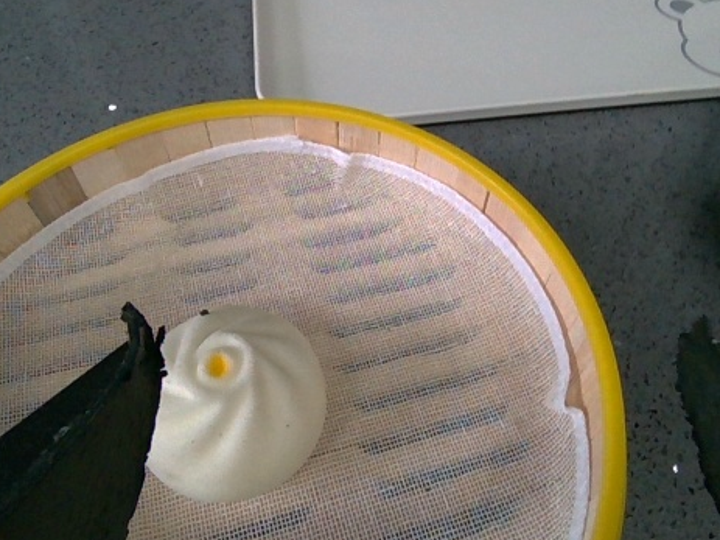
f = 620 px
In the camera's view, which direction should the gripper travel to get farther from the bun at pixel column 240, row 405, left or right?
right
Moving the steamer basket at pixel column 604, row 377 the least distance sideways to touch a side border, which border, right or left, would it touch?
right
